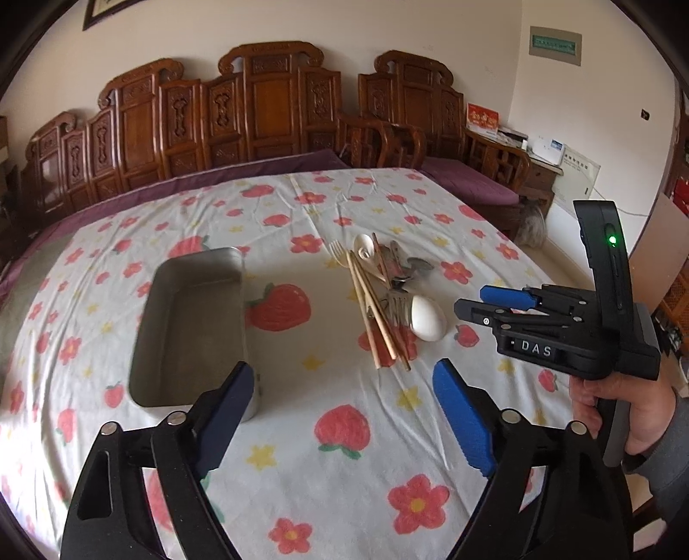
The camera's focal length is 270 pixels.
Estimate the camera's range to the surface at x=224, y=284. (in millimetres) The surface at x=224, y=284 sits about 339 millimetres away.
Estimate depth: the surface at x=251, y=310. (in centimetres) I'd estimate 31.1 centimetres.
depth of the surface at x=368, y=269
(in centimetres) 37.0 centimetres.
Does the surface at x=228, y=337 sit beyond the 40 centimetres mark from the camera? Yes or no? No.
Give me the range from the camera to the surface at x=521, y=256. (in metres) About 0.453 metres from the camera.
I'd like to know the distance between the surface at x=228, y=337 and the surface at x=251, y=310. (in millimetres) ~46 millimetres
